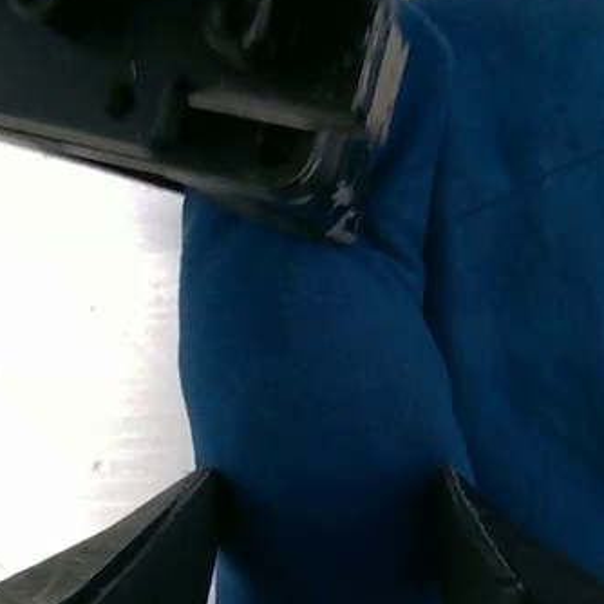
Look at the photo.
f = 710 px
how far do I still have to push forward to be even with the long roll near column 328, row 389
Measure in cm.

1.5

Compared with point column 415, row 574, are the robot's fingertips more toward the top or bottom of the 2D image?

top

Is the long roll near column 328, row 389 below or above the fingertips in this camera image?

above

